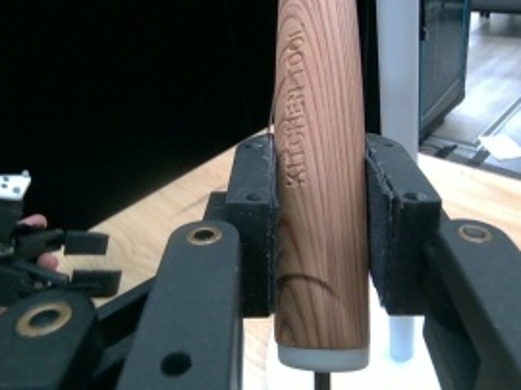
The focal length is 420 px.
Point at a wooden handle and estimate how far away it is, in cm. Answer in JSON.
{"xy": [323, 315], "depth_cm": 8.4}
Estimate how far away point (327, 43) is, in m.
0.099
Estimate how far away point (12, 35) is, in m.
0.949
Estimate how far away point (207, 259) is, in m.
0.065
